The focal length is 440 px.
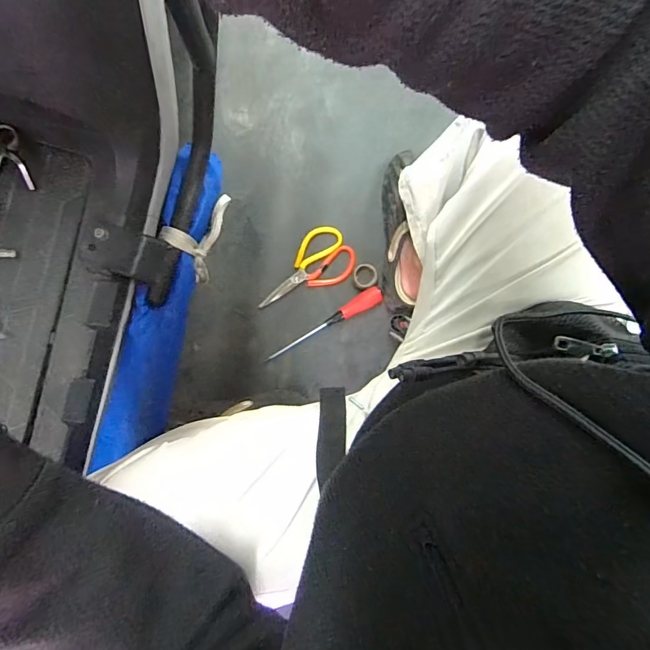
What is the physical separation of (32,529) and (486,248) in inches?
17.40

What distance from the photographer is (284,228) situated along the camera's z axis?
831 millimetres

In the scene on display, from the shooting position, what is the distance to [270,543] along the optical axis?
0.40 m

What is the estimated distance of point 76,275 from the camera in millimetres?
493

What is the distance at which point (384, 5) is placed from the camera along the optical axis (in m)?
0.15

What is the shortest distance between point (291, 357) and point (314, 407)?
1.055 ft

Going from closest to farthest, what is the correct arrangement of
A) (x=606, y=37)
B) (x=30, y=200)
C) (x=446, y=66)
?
(x=606, y=37)
(x=446, y=66)
(x=30, y=200)

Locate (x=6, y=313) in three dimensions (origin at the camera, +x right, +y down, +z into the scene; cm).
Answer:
(-34.8, -1.3, 48.0)

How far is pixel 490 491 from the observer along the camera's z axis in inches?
9.48

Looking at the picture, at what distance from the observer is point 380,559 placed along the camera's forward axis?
26.9cm

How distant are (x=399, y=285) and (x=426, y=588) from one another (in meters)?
0.61

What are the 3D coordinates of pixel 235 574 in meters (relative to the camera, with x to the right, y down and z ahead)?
(-0.069, 0.194, 0.341)

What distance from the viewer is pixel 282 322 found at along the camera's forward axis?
85.2 cm

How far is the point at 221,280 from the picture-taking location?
814 millimetres

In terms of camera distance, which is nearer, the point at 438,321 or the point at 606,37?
the point at 606,37

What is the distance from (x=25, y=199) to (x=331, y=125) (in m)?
0.54

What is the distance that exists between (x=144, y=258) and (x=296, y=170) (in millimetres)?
416

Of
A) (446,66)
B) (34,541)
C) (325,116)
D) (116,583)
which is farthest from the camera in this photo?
(325,116)

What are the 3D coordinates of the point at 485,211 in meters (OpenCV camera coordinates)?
(0.164, -0.115, 0.448)

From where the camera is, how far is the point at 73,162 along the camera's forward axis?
48.1 centimetres

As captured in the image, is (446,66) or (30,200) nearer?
(446,66)

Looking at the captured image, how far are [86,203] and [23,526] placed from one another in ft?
1.19
